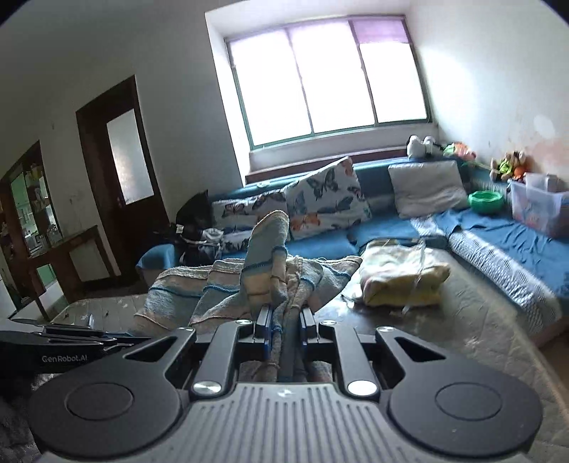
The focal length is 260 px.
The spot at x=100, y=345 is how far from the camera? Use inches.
The camera is 5.3 in from the spot at x=100, y=345.
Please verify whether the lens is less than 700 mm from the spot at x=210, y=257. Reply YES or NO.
NO
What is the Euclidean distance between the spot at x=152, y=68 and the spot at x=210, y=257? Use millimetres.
My estimate is 1830 mm.
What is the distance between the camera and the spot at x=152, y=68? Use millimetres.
Looks like 1794 mm.
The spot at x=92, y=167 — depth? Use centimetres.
222.3 cm.
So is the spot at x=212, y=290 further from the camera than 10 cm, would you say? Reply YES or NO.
YES
